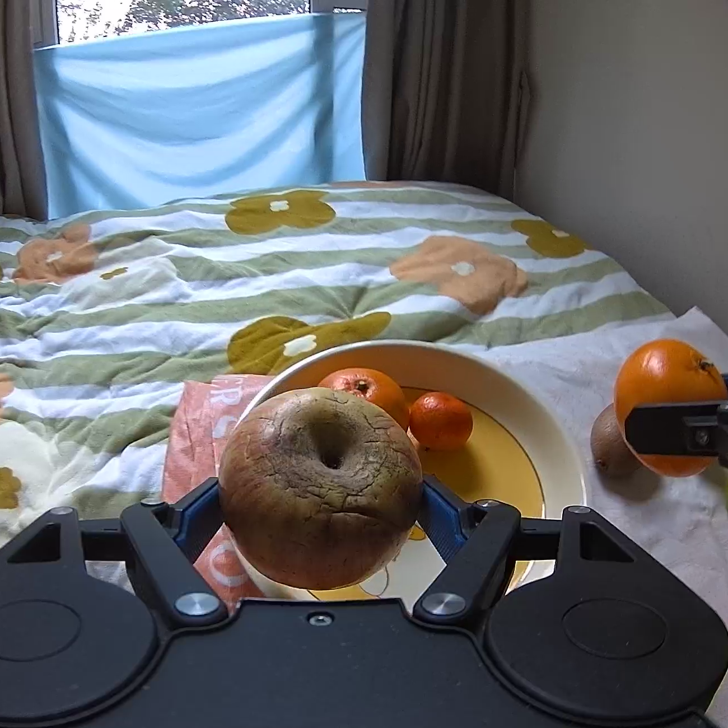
1. If someone denied that the medium orange at x=439, y=418 is farther from the camera than the wrinkled brown apple, would they be right or wrong?
wrong
2. If you sort the kiwi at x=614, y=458 and the wrinkled brown apple by x ascending, which is at index 0, the kiwi or the wrinkled brown apple?
the wrinkled brown apple
3. Swinging the camera right or left: which one points it more at the kiwi?
right
4. If the medium orange at x=439, y=418 were moved to exactly where the wrinkled brown apple is, would it look smaller in the photo?
no
5. Relative to the bowl at x=517, y=458, is steering to the right a move away from or toward it?
toward
6. To drag a cursor across this photo from the medium orange at x=439, y=418 to the wrinkled brown apple, which way would you move the mouse, left or right?
left
